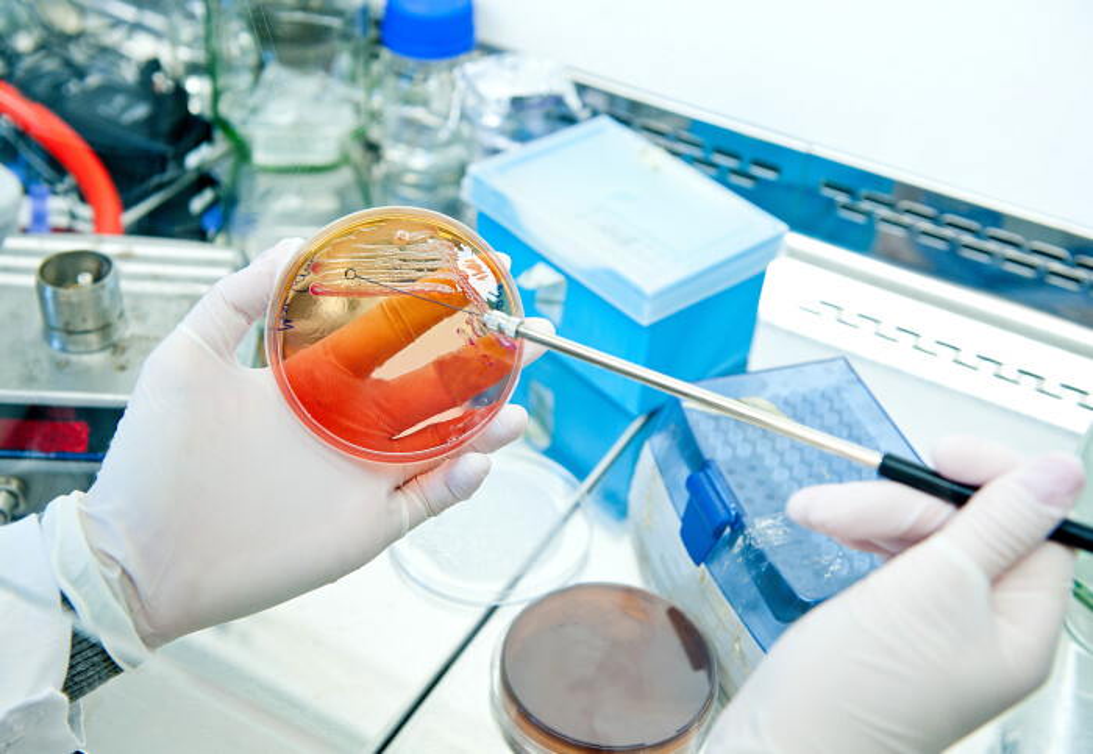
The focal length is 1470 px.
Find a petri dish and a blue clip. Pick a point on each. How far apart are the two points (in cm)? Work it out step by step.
Petri dish: pixel (394, 336), depth ≈ 54.2 cm
Blue clip: pixel (708, 511), depth ≈ 55.6 cm
Difference across the image ≈ 13.5 cm
Depth difference = 55.6 - 54.2 = 1.4 cm
Straight-line distance = sqrt(difference across the image^2 + depth difference^2) = sqrt(13.5^2 + 1.4^2) = 13.6 cm
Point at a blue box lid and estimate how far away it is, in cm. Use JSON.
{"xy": [625, 216], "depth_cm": 67.2}
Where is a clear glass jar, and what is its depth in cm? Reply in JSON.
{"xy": [420, 116], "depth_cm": 81.1}
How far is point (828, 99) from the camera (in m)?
0.720
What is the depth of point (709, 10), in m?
0.733
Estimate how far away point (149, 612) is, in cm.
53.6
